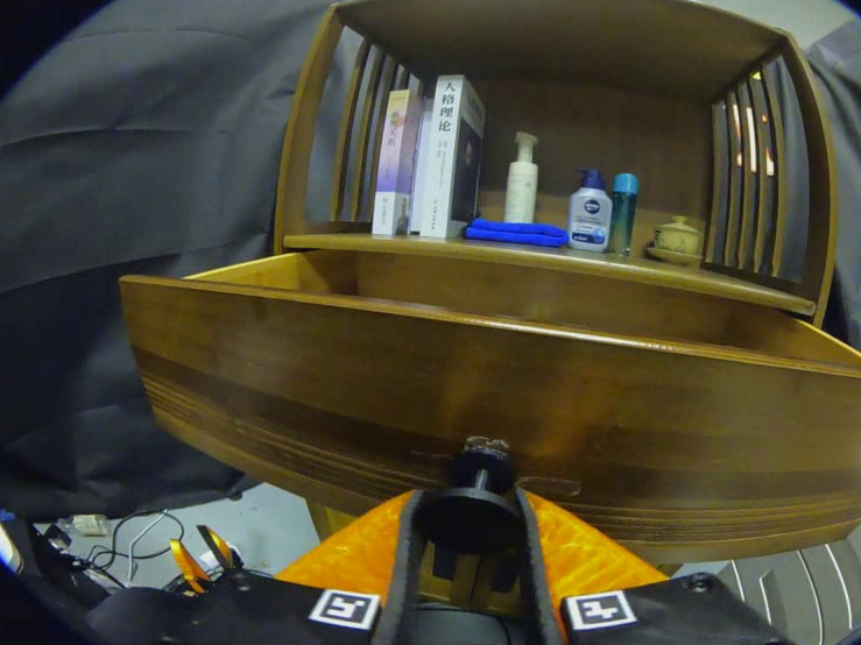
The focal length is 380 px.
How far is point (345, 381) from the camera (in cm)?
15.2
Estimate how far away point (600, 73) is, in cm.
44.8
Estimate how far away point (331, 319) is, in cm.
14.2
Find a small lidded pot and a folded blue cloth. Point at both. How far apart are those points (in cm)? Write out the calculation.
Small lidded pot: at (677, 239), depth ≈ 47.3 cm
Folded blue cloth: at (516, 232), depth ≈ 46.5 cm
Offset across the image ≈ 23.5 cm
Depth offset = 47.3 − 46.5 = 0.8 cm
Distance = √(offset across the image² + depth offset²) = √(23.5² + 0.8²) = 23.5 cm
